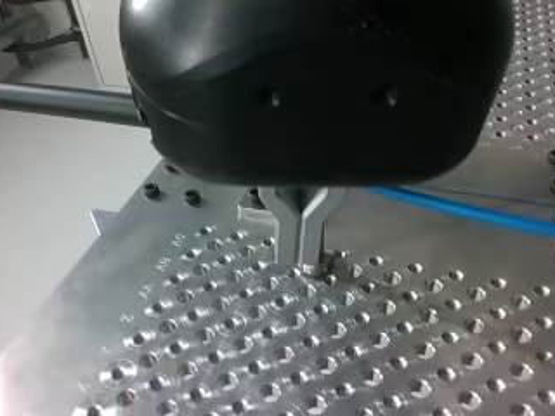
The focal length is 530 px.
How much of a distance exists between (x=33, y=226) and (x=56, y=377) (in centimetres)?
127.2

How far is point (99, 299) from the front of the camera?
0.915 ft

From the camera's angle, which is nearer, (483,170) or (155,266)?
(155,266)

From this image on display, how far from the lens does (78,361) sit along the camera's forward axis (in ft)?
0.819

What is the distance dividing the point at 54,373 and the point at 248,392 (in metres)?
0.094

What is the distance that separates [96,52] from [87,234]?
775mm

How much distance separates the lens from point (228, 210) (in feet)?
1.075

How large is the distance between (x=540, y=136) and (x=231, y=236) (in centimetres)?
22.2

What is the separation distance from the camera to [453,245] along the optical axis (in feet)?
0.960

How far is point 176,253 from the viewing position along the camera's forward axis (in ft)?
0.989

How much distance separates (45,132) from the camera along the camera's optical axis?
1.740 metres

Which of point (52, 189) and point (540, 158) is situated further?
point (52, 189)

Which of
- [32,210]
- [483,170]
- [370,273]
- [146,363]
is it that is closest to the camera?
[146,363]

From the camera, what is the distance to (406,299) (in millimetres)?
270

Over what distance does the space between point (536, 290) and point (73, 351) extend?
0.755 ft

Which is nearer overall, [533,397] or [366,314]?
[533,397]

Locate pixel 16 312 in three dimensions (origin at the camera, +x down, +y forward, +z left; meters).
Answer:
(0.239, 1.179, 0.595)

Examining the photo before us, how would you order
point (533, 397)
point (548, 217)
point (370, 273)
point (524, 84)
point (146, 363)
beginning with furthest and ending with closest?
point (524, 84) > point (548, 217) > point (370, 273) > point (146, 363) > point (533, 397)

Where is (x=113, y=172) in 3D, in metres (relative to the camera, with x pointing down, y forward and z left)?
(-0.105, 1.544, 0.484)

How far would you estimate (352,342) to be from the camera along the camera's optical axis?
0.814ft

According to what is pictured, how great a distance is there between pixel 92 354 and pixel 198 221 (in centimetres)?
10.3

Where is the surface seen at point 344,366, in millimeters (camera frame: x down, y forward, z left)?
(72, 239, -30)

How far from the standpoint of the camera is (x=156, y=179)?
0.356 m
